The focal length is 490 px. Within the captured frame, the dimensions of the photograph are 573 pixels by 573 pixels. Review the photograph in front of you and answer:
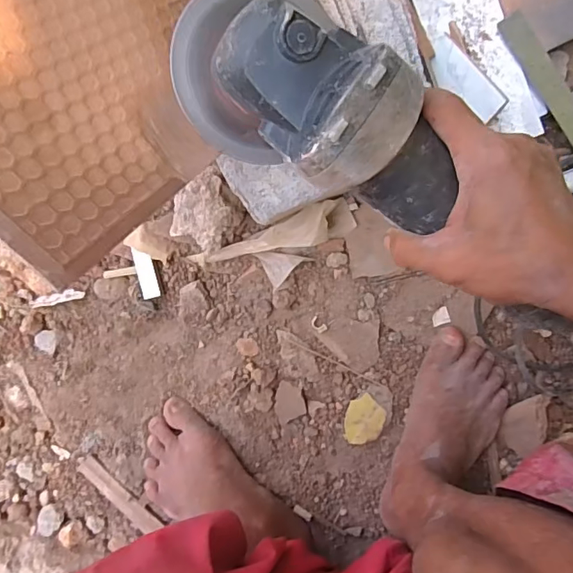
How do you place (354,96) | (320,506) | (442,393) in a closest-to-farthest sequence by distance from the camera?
(354,96), (442,393), (320,506)

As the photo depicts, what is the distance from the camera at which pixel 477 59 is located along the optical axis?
43.4cm

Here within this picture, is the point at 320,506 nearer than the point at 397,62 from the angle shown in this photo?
No

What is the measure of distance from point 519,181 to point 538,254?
36 mm

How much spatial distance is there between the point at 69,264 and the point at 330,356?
327 millimetres

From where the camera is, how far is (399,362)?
50.3 centimetres

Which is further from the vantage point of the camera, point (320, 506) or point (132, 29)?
point (320, 506)

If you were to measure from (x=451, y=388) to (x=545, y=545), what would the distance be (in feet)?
0.858

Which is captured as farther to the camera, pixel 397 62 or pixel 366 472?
pixel 366 472

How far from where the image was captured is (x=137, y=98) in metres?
0.271

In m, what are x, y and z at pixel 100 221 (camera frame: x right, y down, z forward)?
(-0.086, -0.030, 0.246)

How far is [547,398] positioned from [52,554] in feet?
1.777

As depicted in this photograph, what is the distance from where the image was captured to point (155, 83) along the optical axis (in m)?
0.280

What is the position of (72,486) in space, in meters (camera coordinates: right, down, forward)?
(-0.228, 0.218, 0.561)

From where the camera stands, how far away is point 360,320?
19.70 inches

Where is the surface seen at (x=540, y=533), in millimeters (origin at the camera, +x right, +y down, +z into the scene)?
(125, 122, 226)

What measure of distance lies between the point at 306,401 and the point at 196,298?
0.524 feet

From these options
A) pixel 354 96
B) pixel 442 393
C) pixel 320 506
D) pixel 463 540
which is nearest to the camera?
pixel 354 96

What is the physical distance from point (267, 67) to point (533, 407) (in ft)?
1.339

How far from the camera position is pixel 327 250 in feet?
1.658

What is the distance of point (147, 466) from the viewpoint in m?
0.557

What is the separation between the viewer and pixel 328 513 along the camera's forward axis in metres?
0.523

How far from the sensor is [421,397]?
1.574 ft
